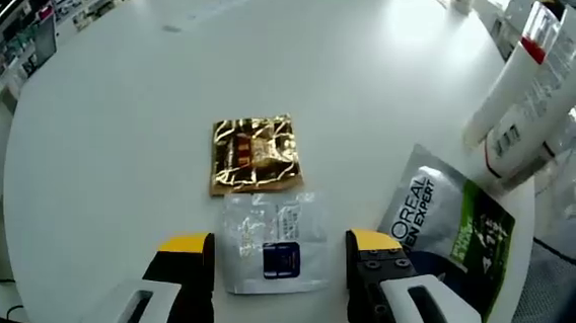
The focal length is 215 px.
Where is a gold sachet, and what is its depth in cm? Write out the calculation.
Pixel: (255, 154)
Edges: (213, 158), (296, 152)
Size in the image = sqrt((296 - 213)^2 + (158 - 152)^2) = 83 px
True size: about 6.1 cm
Depth = focal length * true size / size in the image = 215 * 6.1 / 83 = 15.8 cm
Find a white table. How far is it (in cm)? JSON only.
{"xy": [128, 94], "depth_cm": 20.0}
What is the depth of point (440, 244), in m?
0.102
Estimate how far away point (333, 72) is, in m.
0.204
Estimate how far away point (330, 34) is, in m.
0.252
